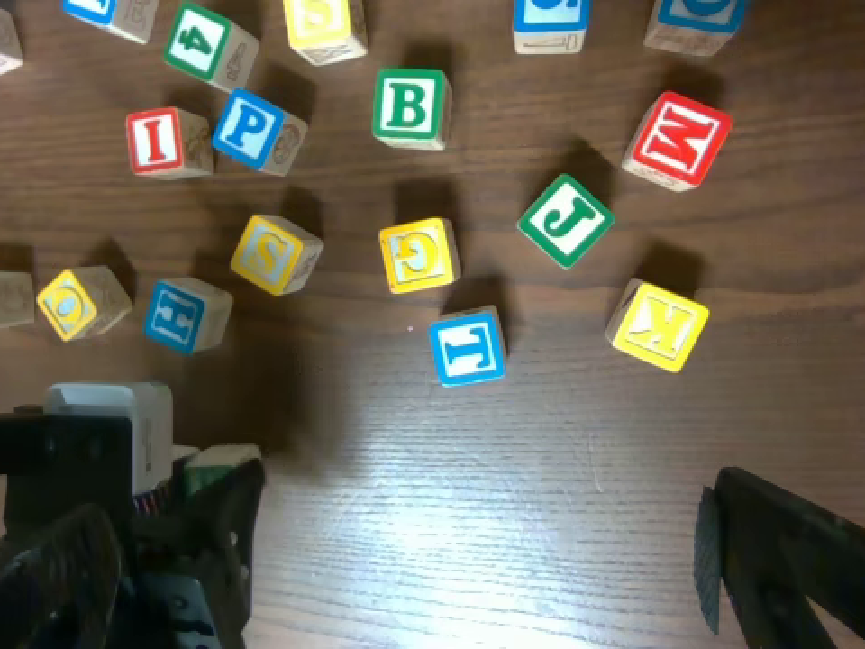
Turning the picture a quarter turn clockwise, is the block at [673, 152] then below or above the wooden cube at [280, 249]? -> below
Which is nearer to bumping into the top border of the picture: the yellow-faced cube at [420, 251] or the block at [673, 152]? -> the block
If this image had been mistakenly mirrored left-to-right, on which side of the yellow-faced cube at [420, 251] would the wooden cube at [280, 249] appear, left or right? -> right
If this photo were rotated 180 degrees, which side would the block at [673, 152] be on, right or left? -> left
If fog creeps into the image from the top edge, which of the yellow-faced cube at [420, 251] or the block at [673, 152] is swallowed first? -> the block
